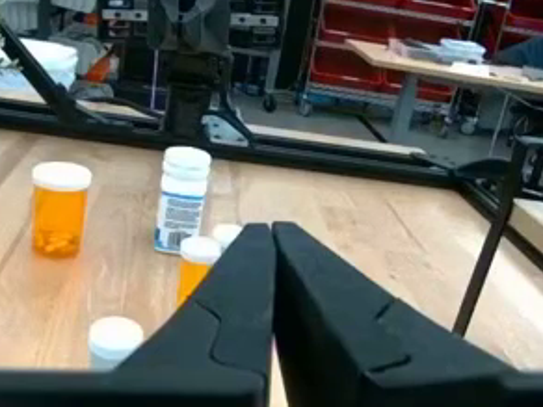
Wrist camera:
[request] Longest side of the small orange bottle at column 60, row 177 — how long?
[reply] about 7.4 cm
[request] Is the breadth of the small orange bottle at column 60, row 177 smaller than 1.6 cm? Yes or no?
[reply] no
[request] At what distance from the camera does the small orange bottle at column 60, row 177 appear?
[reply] about 46.3 cm
